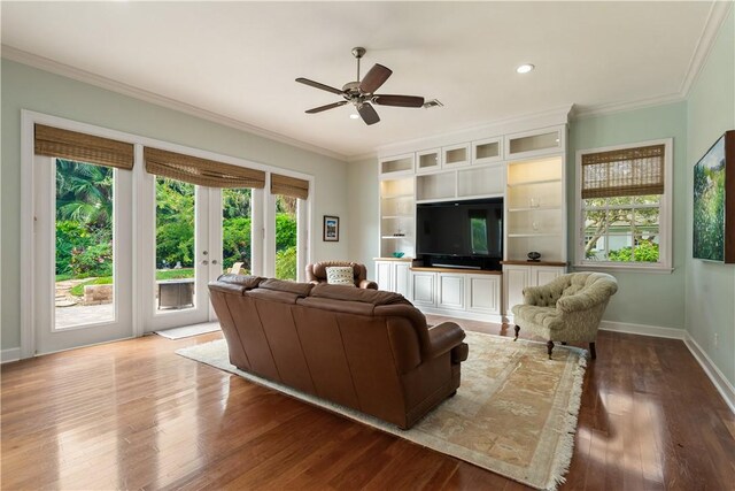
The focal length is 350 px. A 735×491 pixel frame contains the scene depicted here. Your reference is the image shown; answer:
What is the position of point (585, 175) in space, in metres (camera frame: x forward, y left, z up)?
(4.81, -3.01, 0.97)

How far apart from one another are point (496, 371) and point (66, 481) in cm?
305

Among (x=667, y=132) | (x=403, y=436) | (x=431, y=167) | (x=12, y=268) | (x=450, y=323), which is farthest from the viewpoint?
(x=431, y=167)

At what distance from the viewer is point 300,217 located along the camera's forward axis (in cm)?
638

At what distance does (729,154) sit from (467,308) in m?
3.50

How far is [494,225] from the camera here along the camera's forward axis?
5359mm

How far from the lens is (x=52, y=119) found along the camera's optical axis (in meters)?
3.59

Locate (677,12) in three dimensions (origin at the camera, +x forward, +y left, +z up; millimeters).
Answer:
(2689, -2390, 1801)

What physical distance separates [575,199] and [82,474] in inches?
222

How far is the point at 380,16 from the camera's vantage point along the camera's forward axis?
2762mm

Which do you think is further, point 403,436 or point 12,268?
point 12,268

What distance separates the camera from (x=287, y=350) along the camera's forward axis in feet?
8.43

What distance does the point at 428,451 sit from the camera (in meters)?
1.98

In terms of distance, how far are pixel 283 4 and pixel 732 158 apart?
11.3ft

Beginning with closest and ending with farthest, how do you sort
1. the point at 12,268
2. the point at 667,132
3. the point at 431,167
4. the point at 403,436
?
the point at 403,436
the point at 12,268
the point at 667,132
the point at 431,167

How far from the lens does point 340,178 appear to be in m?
7.19

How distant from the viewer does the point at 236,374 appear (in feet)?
10.3

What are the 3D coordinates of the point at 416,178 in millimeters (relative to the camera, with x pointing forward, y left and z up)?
(6145, -861, 1175)

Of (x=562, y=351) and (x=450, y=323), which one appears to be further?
(x=562, y=351)

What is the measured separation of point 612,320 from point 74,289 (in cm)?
660

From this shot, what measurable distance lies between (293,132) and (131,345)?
378 cm

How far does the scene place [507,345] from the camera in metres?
3.98
